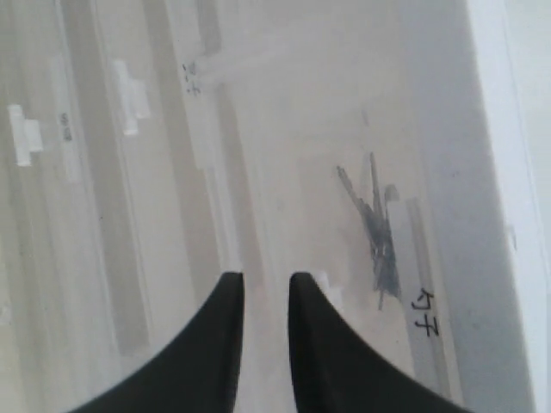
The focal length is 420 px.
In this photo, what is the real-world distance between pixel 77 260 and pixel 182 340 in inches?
8.53

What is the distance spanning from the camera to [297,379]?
0.100m

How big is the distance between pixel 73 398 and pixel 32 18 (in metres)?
0.233

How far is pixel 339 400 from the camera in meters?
0.062

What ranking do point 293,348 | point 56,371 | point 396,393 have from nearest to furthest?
point 396,393, point 293,348, point 56,371

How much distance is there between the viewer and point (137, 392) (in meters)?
0.063

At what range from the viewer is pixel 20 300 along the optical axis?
23.6 cm

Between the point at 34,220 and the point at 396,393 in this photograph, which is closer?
the point at 396,393

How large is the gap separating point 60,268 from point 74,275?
0.034 feet

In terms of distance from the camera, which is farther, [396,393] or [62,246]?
[62,246]

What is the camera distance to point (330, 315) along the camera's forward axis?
0.092 m

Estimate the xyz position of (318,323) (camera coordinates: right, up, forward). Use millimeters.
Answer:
(9, -28, 88)

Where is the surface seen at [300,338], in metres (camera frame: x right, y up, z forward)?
(0.006, -0.033, 0.094)

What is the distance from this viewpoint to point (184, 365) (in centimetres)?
7.2

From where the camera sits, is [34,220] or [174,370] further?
[34,220]

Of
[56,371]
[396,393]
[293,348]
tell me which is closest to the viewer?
[396,393]

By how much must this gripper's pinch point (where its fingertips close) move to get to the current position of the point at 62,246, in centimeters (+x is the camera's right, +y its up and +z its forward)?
(-12.9, -0.4, 14.1)

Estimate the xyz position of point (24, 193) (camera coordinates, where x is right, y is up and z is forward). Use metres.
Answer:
(-0.144, -0.003, 0.246)

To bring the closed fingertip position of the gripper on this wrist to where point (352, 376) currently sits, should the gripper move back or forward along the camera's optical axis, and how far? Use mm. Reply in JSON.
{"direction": "back", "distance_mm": 51}

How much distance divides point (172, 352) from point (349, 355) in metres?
0.032

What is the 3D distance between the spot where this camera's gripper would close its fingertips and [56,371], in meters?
0.193

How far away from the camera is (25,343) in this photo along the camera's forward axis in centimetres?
23.5

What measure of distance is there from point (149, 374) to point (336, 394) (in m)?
0.030

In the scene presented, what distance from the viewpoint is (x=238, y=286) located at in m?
0.104

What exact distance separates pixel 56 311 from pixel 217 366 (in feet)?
0.725

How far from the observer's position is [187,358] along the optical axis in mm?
74
